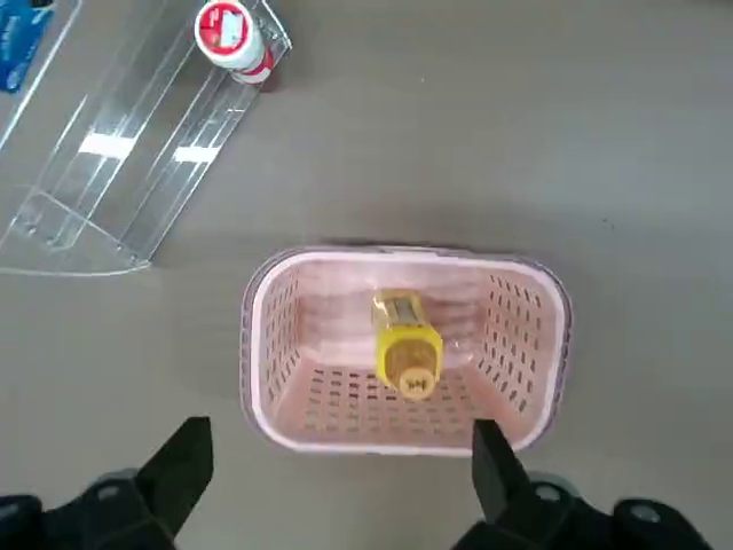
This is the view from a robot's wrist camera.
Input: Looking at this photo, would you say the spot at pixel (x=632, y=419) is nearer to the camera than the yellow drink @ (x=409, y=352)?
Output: No
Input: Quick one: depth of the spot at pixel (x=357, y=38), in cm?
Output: 51.0 cm
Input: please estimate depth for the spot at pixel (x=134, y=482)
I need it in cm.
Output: 10.4 cm
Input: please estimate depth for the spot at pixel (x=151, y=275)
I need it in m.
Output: 0.557 m
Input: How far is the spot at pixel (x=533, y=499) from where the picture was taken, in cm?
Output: 9.4 cm
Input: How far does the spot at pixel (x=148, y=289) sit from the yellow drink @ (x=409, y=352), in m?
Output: 0.362 m
